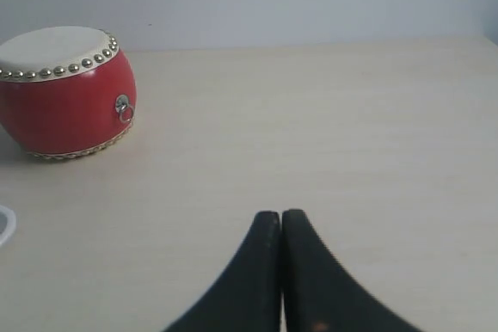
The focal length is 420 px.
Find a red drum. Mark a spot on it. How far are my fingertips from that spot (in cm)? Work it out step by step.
Where the fingertips would meet: at (279, 243), depth ≈ 12.0 cm
Red drum: at (64, 94), depth ≈ 38.6 cm
Forward = object depth - fingertip depth = 38.6 - 12.0 = 26.6 cm
Right of the fingertips ≈ -19.0 cm
Down from the fingertips ≈ -6.1 cm
Total distance = √(forward² + right² + down²) = √(26.6² + (-19.0)² + (-6.1)²) = 33.3 cm
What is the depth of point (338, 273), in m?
0.083
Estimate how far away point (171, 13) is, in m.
0.650
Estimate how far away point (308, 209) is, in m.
0.375
